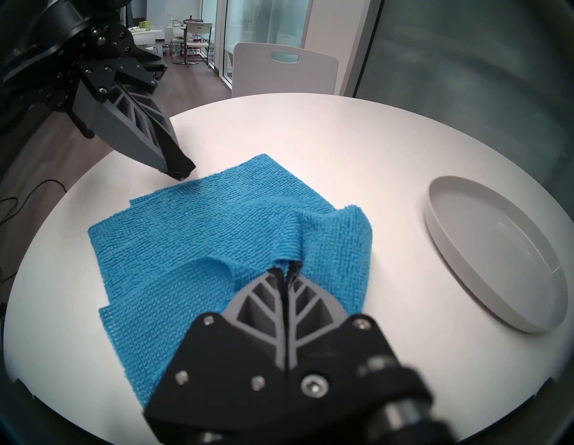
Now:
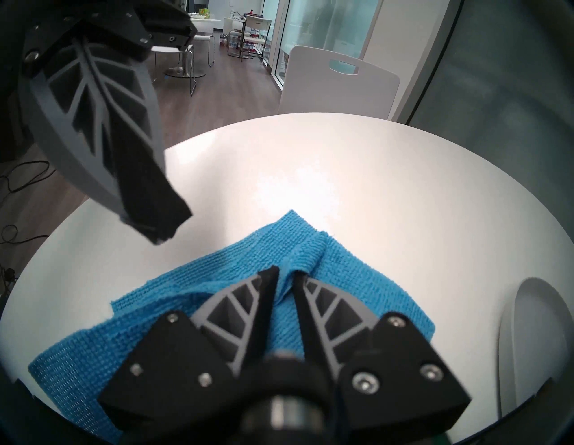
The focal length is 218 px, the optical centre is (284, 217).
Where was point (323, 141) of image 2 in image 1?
[271, 113]
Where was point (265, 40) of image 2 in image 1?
[208, 44]
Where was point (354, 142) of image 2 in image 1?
[297, 112]
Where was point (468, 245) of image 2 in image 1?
[394, 166]
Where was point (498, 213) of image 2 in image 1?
[427, 148]
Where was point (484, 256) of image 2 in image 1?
[410, 172]
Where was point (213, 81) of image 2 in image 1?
[162, 91]
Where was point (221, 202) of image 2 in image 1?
[198, 156]
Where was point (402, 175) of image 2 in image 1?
[338, 129]
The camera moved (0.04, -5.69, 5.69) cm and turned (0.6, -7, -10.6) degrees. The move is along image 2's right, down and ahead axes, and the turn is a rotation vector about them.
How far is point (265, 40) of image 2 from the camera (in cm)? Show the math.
Same point in image 1: (208, 44)
Lens distortion: too large to triangulate
Depth: about 365.8 cm
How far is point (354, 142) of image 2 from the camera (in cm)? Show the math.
Same point in image 1: (297, 112)
Lens distortion: small
Corrected for the turn = (297, 112) rotated by (-0.6, 7, 10.6) degrees = (343, 119)
Shift in y = 119 - 142 = -23 px
Pixels from centre = 119 - 217 = -98 px
Depth = (focal length * move down - pixels from centre * move ahead) / shift = (218 * (-5.69) - (-98) * 5.69) / (-23) = (-1240.42 - (-557.62)) / (-23) = -682.8 / (-23) = 29.7 cm
